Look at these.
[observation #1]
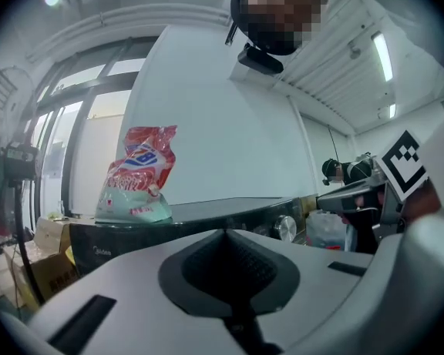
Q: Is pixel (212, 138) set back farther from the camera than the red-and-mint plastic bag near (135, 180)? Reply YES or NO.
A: YES
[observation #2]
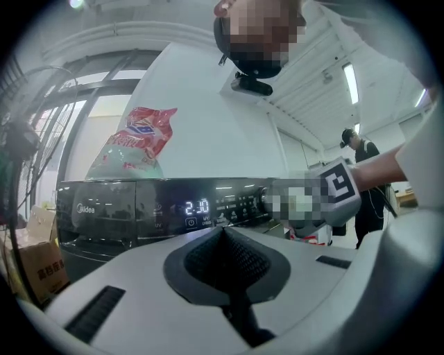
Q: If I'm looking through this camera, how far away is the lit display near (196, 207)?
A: 7.0 in
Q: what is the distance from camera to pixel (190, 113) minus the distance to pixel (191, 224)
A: 39.3 in
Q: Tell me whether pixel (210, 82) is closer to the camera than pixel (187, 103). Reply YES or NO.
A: NO
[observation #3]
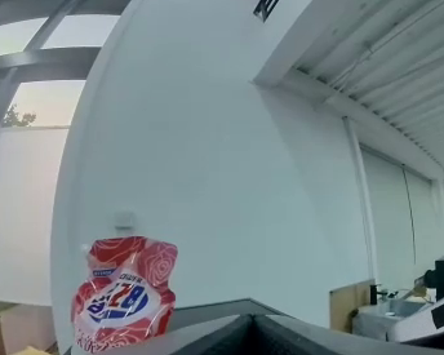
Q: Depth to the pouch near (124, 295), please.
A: 11.7 in
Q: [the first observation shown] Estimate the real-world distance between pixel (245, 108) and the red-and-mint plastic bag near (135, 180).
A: 60.2 in
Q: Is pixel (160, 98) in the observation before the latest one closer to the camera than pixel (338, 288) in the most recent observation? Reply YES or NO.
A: YES
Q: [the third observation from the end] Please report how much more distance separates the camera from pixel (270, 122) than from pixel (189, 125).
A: 14.4 in
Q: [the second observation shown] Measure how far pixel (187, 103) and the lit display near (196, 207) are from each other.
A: 58.7 in
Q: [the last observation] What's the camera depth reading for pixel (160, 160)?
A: 47.3 in
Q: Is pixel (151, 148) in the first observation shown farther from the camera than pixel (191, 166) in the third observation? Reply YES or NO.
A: NO
